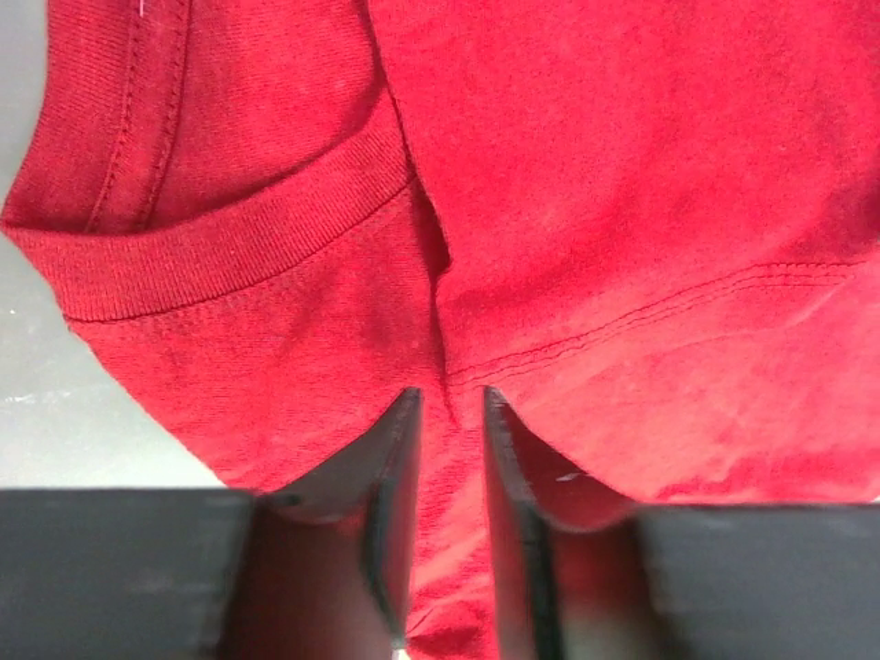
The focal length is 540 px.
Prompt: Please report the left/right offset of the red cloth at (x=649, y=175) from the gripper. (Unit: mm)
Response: right 58 millimeters

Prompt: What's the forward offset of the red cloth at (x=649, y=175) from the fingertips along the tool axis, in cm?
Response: about 5.6 centimeters

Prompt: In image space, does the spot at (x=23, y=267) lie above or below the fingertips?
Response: above

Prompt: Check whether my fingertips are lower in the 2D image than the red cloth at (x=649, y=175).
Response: yes

